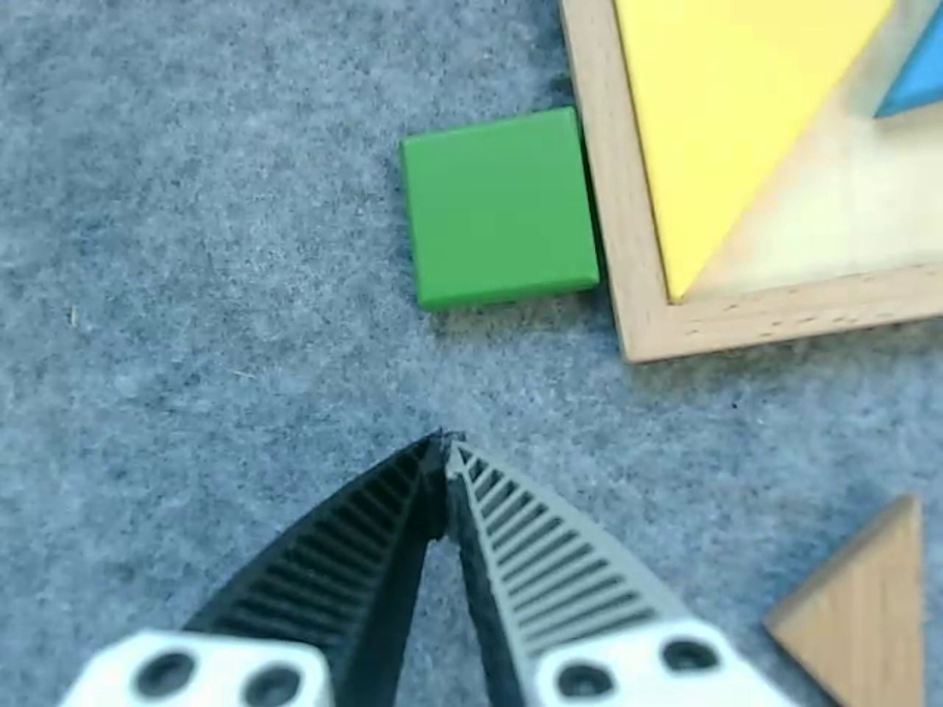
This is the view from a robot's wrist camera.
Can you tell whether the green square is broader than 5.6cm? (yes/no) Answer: no
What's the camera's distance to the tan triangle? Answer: about 11.3cm
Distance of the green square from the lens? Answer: about 12.3cm
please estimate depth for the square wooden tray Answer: about 12.1cm
